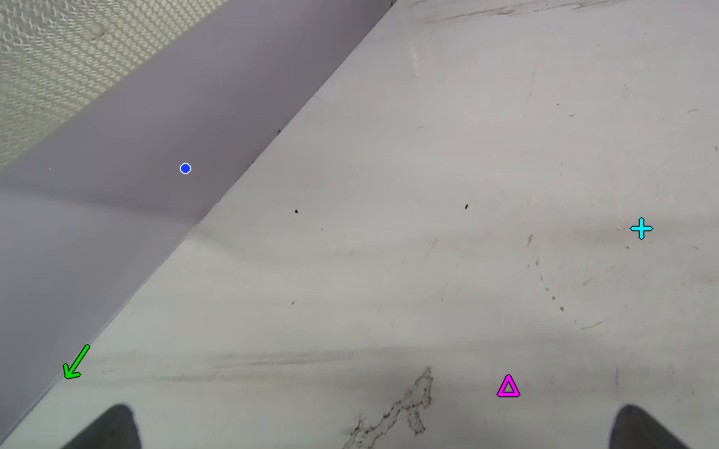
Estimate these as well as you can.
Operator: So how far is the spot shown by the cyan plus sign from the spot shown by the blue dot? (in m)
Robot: About 0.296 m.
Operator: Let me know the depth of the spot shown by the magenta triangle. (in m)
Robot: It's roughly 0.201 m from the lens.
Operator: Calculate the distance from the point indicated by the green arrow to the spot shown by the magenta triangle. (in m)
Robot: It's about 0.230 m.
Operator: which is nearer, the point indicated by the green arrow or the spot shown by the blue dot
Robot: The point indicated by the green arrow is nearer.
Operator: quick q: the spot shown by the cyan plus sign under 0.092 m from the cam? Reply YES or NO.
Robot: NO
